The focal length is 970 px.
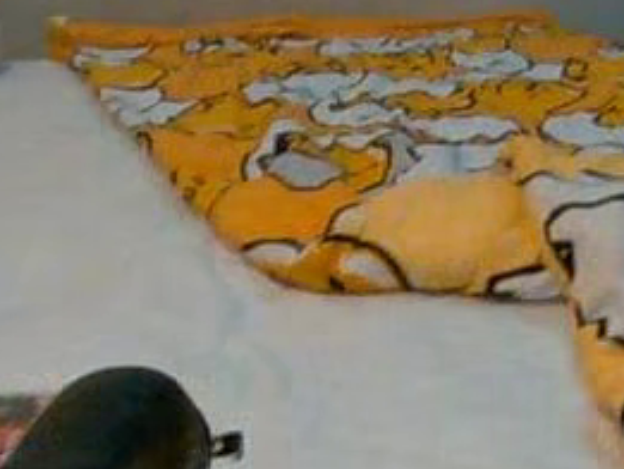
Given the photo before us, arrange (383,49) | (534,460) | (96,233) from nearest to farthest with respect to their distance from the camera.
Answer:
(534,460) → (96,233) → (383,49)

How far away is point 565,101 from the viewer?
1.03m

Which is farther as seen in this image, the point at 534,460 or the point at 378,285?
the point at 378,285

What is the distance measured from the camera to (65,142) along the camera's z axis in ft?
3.20

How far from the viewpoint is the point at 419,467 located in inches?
17.56

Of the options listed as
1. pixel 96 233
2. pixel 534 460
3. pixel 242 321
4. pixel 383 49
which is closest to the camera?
pixel 534 460

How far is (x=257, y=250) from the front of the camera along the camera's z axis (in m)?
0.67

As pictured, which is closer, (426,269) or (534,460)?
(534,460)

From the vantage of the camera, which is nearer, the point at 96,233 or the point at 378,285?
the point at 378,285

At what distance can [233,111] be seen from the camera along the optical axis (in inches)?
39.96

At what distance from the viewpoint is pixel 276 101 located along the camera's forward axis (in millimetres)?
1042

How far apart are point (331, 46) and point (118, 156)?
484mm

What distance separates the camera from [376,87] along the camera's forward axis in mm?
1121

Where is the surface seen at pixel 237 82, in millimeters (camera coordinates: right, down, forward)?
(-80, -168, 1136)

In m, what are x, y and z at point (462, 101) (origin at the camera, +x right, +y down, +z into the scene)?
(0.163, -0.141, 1.049)

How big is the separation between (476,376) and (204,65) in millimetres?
798

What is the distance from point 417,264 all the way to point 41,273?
25.6cm

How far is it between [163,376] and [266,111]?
36.26 inches

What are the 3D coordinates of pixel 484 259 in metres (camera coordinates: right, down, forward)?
(0.108, 0.016, 0.602)

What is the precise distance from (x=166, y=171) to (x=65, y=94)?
34.7 centimetres

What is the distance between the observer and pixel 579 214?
581mm

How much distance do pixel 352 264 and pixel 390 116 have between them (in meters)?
0.39

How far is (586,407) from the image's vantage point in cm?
48.6
